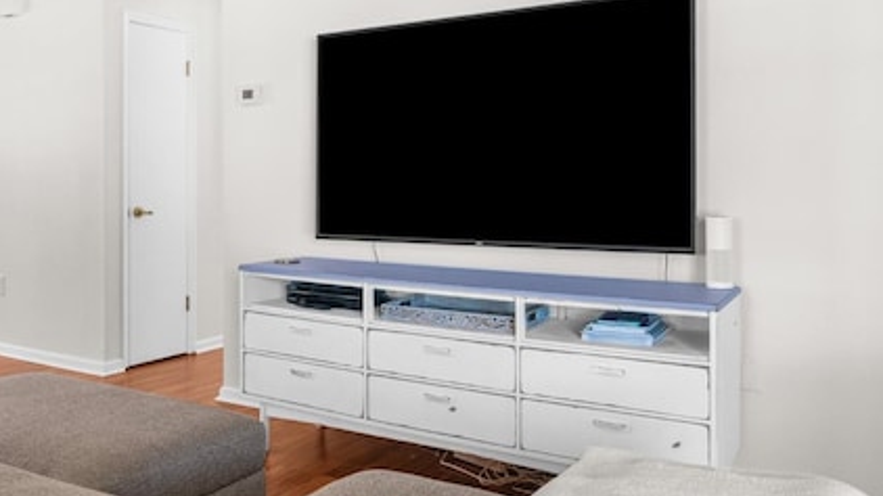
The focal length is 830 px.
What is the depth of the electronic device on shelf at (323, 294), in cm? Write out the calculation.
Opposite edges: (284, 293), (362, 301)
True size ≈ 30.7 cm
Size in pixels = sqrt((362 - 284)^2 + (301 - 293)^2) = 78 px
Depth = focal length * true size / size in pixels = 830 * 30.7 / 78 = 326.7 cm
